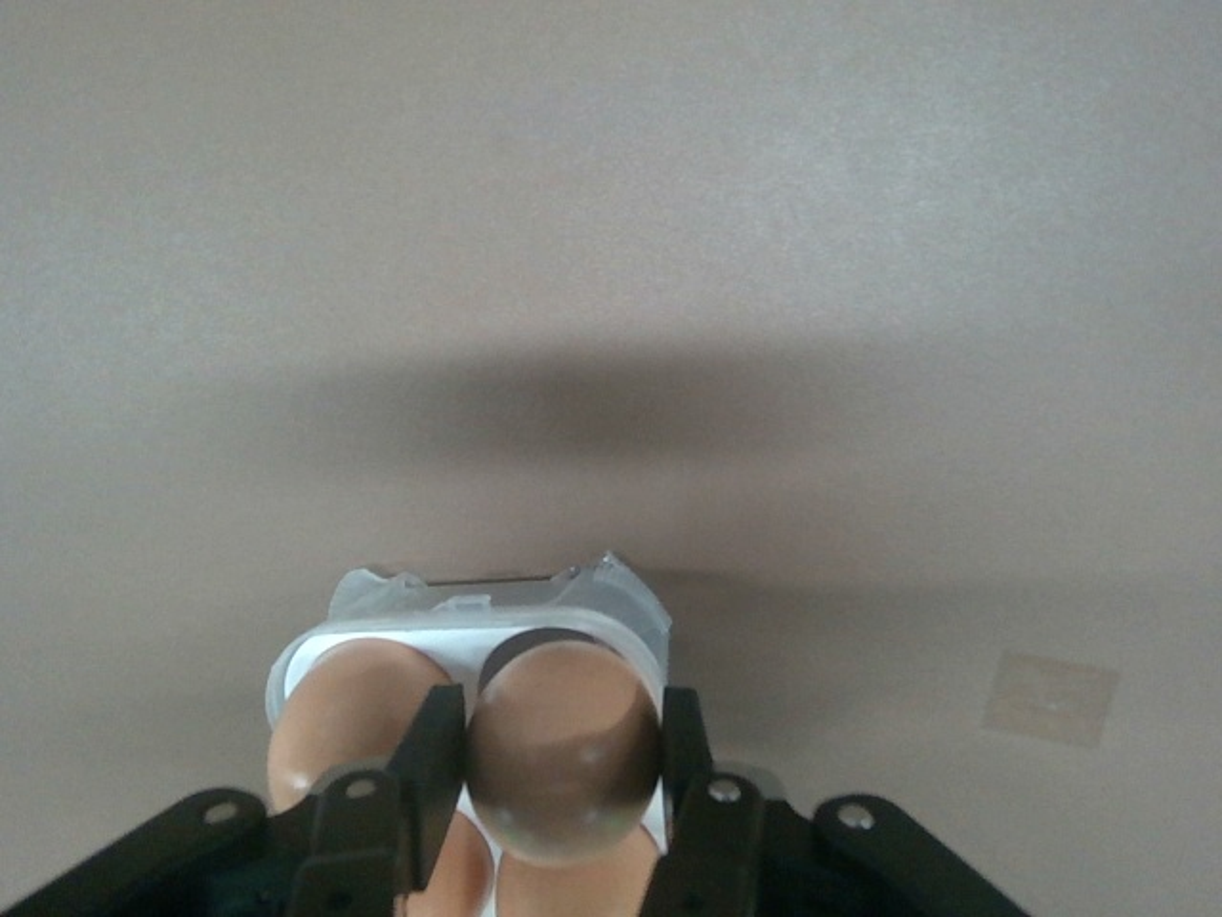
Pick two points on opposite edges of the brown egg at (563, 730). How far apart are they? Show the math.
Actual span ≈ 4.2 cm
Edges: (563, 640), (563, 862)
Apparent span = 862 - 640 = 222 px
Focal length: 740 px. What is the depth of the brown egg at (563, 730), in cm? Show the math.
Distance from the camera = focal length * actual span / apparent span = 740 * 4.2 / 222 = 14.0 cm
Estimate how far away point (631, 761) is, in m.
0.140
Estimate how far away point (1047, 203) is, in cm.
16.7
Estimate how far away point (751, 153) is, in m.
0.174
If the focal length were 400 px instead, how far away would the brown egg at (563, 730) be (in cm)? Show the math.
Distance from the camera = focal length * actual span / apparent span = 400 * 4.2 / 222 = 7.6 cm
